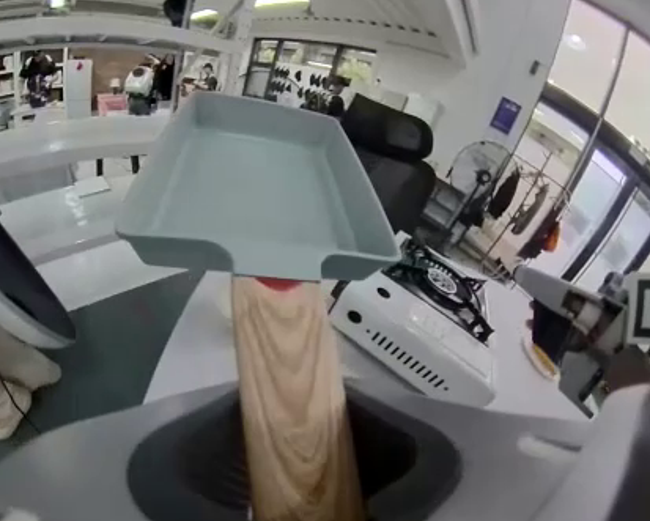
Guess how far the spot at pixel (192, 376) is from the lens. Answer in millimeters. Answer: 223
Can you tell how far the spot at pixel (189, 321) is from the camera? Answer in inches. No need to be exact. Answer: 11
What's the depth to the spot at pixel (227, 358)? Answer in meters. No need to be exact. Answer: 0.26
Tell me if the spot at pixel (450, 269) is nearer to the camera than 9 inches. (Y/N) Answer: N
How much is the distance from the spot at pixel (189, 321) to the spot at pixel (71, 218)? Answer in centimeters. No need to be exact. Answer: 104
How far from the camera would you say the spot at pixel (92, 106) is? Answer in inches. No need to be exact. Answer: 107
